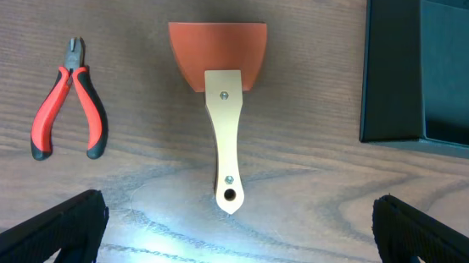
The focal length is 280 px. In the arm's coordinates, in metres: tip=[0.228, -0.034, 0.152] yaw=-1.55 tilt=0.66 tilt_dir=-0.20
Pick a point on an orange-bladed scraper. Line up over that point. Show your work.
Orange-bladed scraper: pixel (219, 48)
Where the gripper would land: (210, 179)
Offset right in the picture ≈ 0.005 m
Offset up in the picture ≈ 0.123 m
Picture right, in the arm's axes = (cos(yaw), sin(yaw)) = (cos(-1.55), sin(-1.55)) = (0.021, -1.000)
Picture up, in the arm's axes = (-sin(yaw), cos(yaw)) = (1.000, 0.021)
Move = offset right * picture right + offset up * picture up = 0.005 * (0.021, -1.000) + 0.123 * (1.000, 0.021) = (0.123, -0.002) m
New position = tip + move = (0.228, -0.034) + (0.123, -0.002) = (0.351, -0.036) m
Length of the move = sqrt(0.123^2 + (-0.002)^2) = 0.123 m
Lined up before moving (within 0.02 m)? 0.123 >= 0.02, so no
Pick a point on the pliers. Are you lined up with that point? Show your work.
Pliers: pixel (74, 69)
Where the gripper would land: (210, 179)
Offset right in the picture ≈ -0.123 m
Offset up in the picture ≈ 0.095 m
Picture right, in the arm's axes = (cos(yaw), sin(yaw)) = (cos(-1.55), sin(-1.55)) = (0.021, -1.000)
Picture up, in the arm's axes = (-sin(yaw), cos(yaw)) = (1.000, 0.021)
Move = offset right * picture right + offset up * picture up = -0.123 * (0.021, -1.000) + 0.095 * (1.000, 0.021) = (0.092, 0.125) m
New position = tip + move = (0.228, -0.034) + (0.092, 0.125) = (0.320, 0.091) m
Length of the move = sqrt(0.092^2 + 0.125^2) = 0.155 m
Lined up (within 0.02 m)? 0.155 >= 0.02, so no
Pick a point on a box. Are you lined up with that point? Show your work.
Box: pixel (436, 99)
Where the gripper would land: (210, 179)
Offset right in the picture ≈ 0.245 m
Offset up in the picture ≈ 0.085 m
Picture right, in the arm's axes = (cos(yaw), sin(yaw)) = (cos(-1.55), sin(-1.55)) = (0.021, -1.000)
Picture up, in the arm's axes = (-sin(yaw), cos(yaw)) = (1.000, 0.021)
Move = offset right * picture right + offset up * picture up = 0.245 * (0.021, -1.000) + 0.085 * (1.000, 0.021) = (0.090, -0.243) m
New position = tip + move = (0.228, -0.034) + (0.090, -0.243) = (0.318, -0.277) m
Length of the move = sqrt(0.090^2 + (-0.243)^2) = 0.259 m
Lined up (within 0.02 m)? 0.259 >= 0.02, so no
